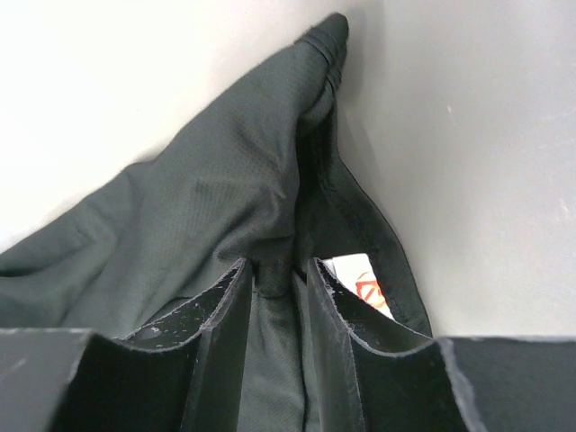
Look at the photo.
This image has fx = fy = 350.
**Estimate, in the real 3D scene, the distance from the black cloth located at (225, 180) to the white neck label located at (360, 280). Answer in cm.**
approximately 6.6 cm

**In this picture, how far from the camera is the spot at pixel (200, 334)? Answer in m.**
approximately 0.074 m

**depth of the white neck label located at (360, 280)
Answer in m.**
approximately 0.138 m

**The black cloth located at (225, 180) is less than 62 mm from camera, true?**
no

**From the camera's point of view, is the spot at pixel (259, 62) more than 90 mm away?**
yes

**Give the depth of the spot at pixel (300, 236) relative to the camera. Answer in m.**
approximately 0.145 m

